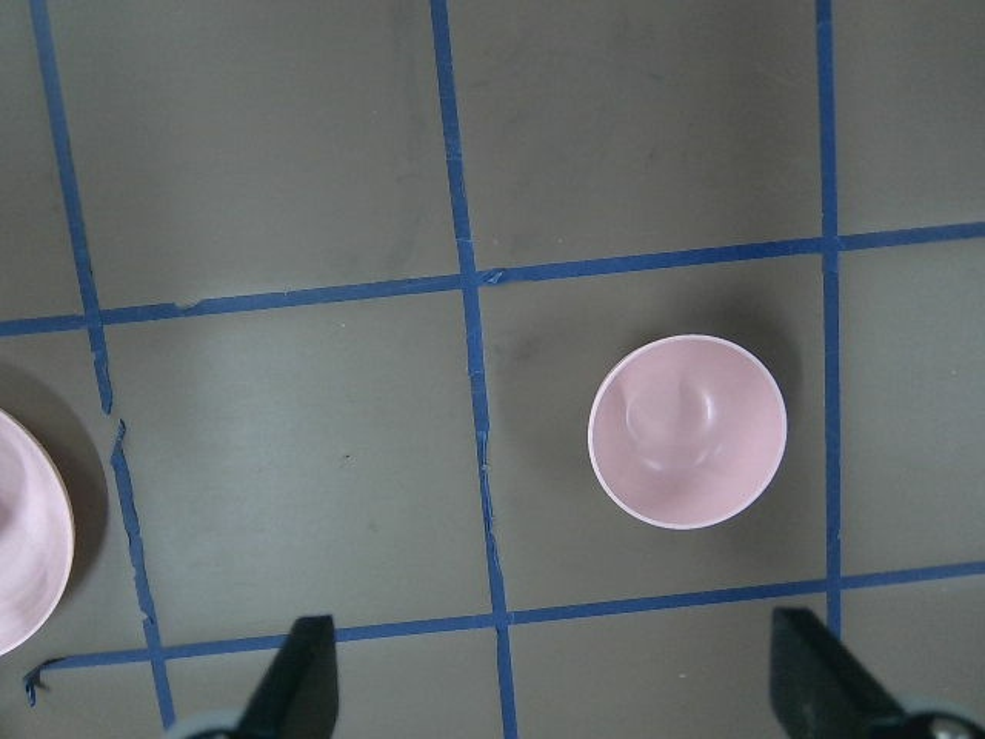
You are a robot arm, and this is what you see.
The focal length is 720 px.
### Please say if the bowl at (688, 431) is on the left or right of the tool. Use a full sentence.
To grasp the bowl at (688, 431), the jaws have to slide right.

### Ignoring left-right and up-down, how far ahead of the fingers along the gripper's axis is the bowl at (688, 431), in mm? Use a full sentence.
The approach depth from the fingertips to the bowl at (688, 431) is about 317 mm.

